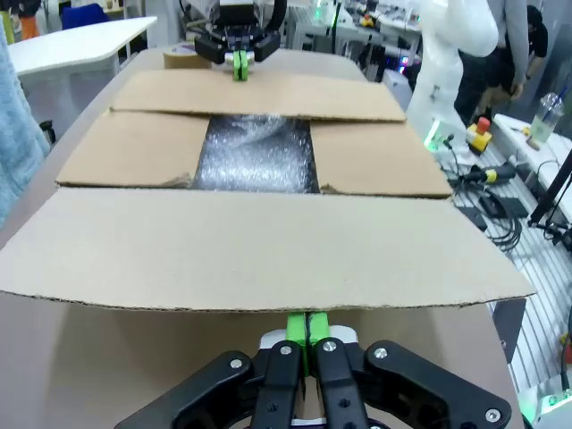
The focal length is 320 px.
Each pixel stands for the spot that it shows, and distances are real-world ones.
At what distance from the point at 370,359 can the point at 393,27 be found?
7.624 ft

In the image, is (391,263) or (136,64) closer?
(391,263)

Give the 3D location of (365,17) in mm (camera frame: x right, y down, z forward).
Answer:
(594, -1456, 1985)

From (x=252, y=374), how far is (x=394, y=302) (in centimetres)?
9.1

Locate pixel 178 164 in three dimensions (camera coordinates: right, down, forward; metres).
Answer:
(-0.089, -0.046, 0.261)

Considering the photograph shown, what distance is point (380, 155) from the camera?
30.3cm

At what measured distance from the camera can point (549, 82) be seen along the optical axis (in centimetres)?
225.8

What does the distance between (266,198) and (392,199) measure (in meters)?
0.103

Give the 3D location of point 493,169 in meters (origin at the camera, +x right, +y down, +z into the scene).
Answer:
(0.543, -0.126, 0.710)

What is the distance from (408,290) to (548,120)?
983 millimetres

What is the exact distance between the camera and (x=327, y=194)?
0.267m

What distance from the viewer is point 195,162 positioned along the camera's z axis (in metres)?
0.267

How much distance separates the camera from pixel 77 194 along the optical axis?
0.690 feet

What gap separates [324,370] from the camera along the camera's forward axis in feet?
0.297

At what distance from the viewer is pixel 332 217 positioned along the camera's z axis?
22.4 centimetres

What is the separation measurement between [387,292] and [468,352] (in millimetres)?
194

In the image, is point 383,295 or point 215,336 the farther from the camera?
point 215,336

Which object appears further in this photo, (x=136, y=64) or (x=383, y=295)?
(x=136, y=64)

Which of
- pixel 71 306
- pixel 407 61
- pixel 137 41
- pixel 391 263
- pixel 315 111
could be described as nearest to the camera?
pixel 391 263

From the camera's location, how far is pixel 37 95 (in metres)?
2.442

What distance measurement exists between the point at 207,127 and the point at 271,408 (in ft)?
0.946

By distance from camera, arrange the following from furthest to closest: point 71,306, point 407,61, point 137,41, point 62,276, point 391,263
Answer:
1. point 137,41
2. point 407,61
3. point 71,306
4. point 391,263
5. point 62,276

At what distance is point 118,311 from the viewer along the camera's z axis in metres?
0.265
